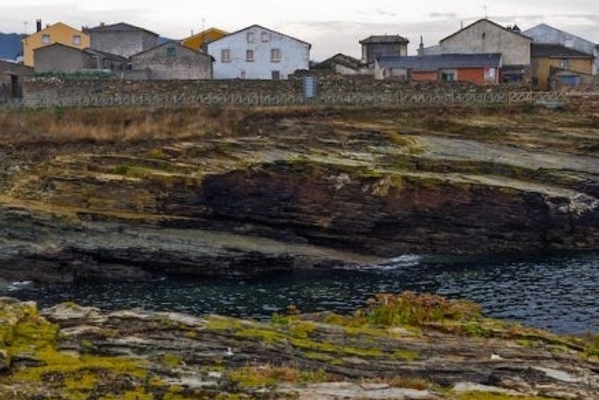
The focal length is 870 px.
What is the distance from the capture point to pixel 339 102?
74.8m

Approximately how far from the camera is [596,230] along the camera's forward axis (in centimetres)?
6067

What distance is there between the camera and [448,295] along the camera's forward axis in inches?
1797

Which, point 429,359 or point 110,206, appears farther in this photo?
point 110,206

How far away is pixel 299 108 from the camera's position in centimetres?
7222

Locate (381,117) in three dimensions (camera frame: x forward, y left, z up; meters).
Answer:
(71.14, -6.71, 6.77)

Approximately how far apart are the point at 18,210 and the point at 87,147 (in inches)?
357

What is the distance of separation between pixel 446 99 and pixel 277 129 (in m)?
17.0

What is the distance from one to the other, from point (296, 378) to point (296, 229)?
4383cm

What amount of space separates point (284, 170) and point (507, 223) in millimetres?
15661

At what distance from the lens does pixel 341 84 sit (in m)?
76.5

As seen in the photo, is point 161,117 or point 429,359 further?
point 161,117

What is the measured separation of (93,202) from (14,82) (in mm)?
26717

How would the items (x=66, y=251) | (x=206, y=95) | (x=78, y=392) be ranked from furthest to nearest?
(x=206, y=95) → (x=66, y=251) → (x=78, y=392)

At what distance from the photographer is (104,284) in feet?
168

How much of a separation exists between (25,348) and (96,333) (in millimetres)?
1423

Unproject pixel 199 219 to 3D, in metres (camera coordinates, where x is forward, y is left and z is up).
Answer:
(56.43, 6.53, -1.30)

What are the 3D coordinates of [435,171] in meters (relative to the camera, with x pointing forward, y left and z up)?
(60.47, -9.41, 1.95)

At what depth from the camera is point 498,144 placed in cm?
6614

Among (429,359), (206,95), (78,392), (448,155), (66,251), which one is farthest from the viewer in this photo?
(206,95)

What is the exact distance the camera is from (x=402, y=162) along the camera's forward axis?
60827 millimetres

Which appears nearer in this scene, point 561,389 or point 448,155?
point 561,389

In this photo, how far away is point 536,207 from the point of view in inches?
2345
